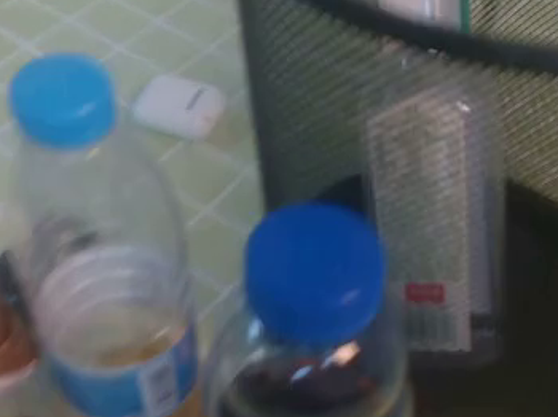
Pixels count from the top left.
**Question:** Tell which is farther away: the spot at pixel 247,158 or the spot at pixel 149,319.
**Answer:** The spot at pixel 247,158 is further.

**Question:** depth from camera for the spot at pixel 198,58
No need to be exact.
**Answer:** Its depth is about 65 cm.

**Question:** How much distance separates the camera from the spot at pixel 222,233? No need to be exact.
**Answer:** Around 55 cm.

**Question:** Depth reading at the spot at pixel 297,215? No need to be exact.
**Answer:** 30 cm from the camera.

**Question:** what depth is the spot at pixel 544,109 at
No need to be exact.
**Answer:** About 29 cm.

**Question:** does the spot at pixel 437,31 exceed 60 cm in distance from the camera
**Answer:** nope

**Question:** Please compute the straight-line distance between the spot at pixel 544,109 and the spot at pixel 297,215. No need to be exact.
**Answer:** 8 cm

